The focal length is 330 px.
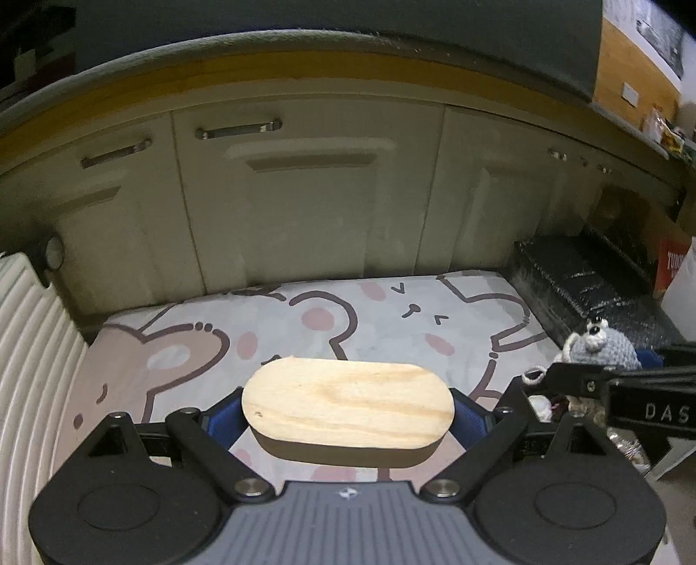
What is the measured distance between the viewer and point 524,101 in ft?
1.100

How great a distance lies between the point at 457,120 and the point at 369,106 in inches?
5.14

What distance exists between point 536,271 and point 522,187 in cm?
14.9

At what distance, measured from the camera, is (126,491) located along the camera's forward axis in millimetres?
48

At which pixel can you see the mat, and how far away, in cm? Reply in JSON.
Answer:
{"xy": [392, 322], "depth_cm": 46.1}

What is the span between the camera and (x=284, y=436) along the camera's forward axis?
11.9 cm

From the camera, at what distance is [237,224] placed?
0.418 metres

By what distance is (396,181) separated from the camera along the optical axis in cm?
42.8

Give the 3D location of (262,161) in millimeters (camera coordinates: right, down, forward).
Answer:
(-106, -195, 365)

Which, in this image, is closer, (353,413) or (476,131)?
(353,413)

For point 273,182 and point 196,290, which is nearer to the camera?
point 273,182

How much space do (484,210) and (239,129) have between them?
398 millimetres

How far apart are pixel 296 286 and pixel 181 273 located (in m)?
0.182

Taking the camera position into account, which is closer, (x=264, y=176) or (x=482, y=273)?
(x=264, y=176)

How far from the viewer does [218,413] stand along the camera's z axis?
0.111 m

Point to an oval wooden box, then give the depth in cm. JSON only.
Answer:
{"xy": [347, 402], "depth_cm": 13.0}

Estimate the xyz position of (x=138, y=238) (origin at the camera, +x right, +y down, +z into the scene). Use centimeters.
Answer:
(-29.8, -11.1, 38.5)

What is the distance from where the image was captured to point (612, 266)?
470 millimetres

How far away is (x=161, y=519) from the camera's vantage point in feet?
0.144
